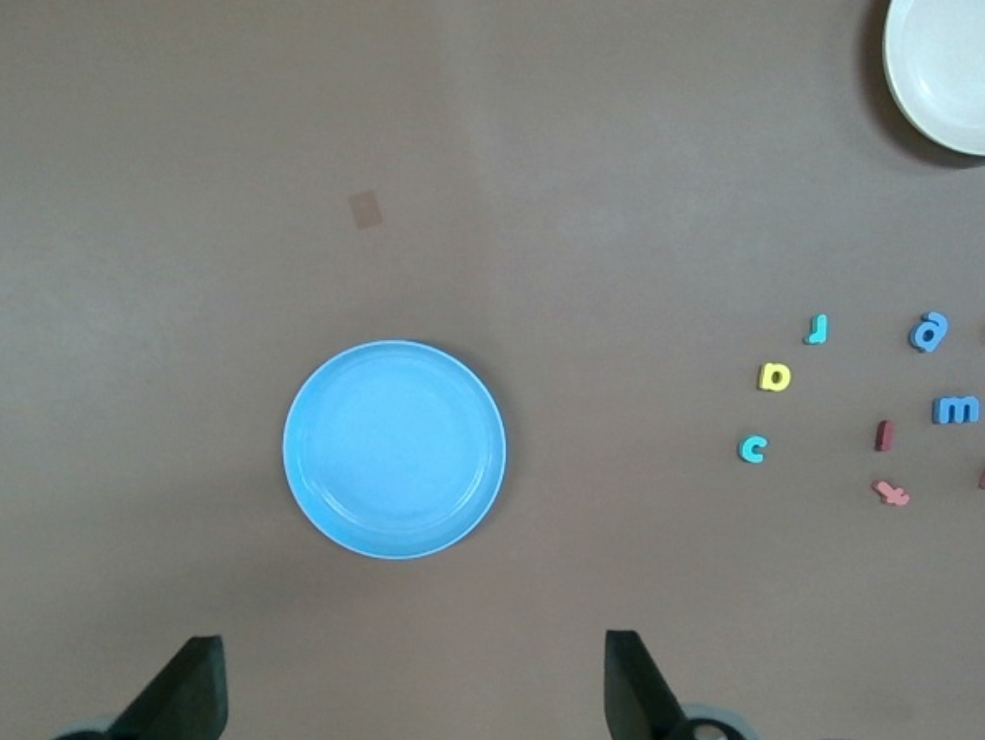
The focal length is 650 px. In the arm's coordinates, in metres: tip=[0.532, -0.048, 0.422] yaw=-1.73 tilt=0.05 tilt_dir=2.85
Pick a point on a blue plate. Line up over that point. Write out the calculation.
Blue plate: pixel (393, 427)
Going straight down, the gripper lands at: (451, 408)
Offset right in the image ≈ -0.054 m
Offset up in the image ≈ -0.017 m
Image right, in the arm's axes = (cos(yaw), sin(yaw)) = (cos(-1.73), sin(-1.73)) = (-0.159, -0.987)
Image up, in the arm's axes = (-sin(yaw), cos(yaw)) = (0.987, -0.159)
Move = offset right × image right + offset up × image up = -0.054 × (-0.159, -0.987) + (-0.017) × (0.987, -0.159) = (-0.008, 0.056) m
New position = tip + move = (0.532, -0.048) + (-0.008, 0.056) = (0.524, 0.008) m
Length of the move = √((-0.008)² + 0.056²) = 0.057 m
Already lined up (within 0.02 m)? 0.057 ≥ 0.02, so no
